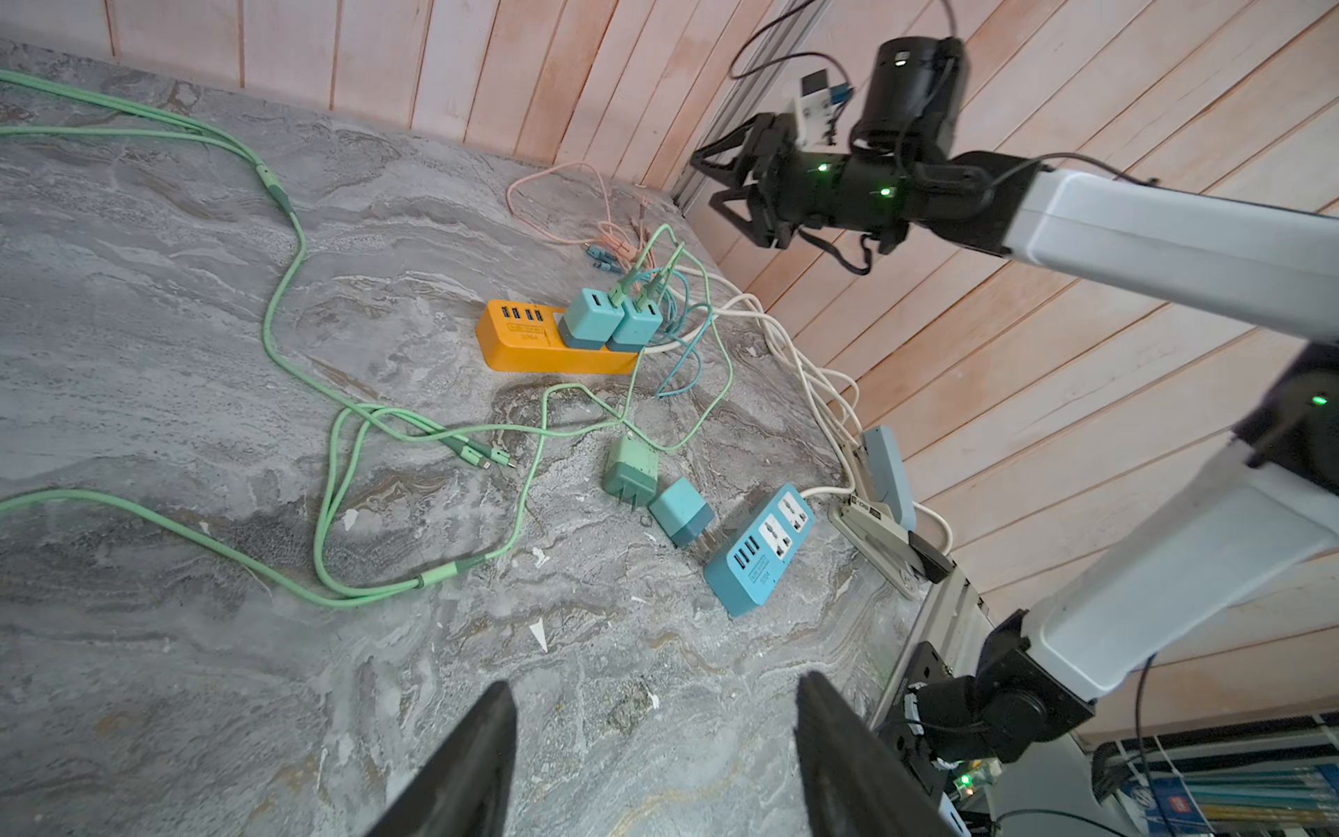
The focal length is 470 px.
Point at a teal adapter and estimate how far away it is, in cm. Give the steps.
Pixel: (681, 510)
Edges: (663, 491), (700, 534)
Span in the image = √((700 - 663)² + (534 - 491)²) = 57 px
True span ≈ 4.5 cm
Distance = focal length × true span / span in the image = 470 × 4.5 / 57 = 37.1 cm
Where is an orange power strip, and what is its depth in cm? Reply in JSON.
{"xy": [518, 335], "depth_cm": 38.3}
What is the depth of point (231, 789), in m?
0.195
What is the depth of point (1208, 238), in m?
0.280
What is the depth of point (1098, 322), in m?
0.558
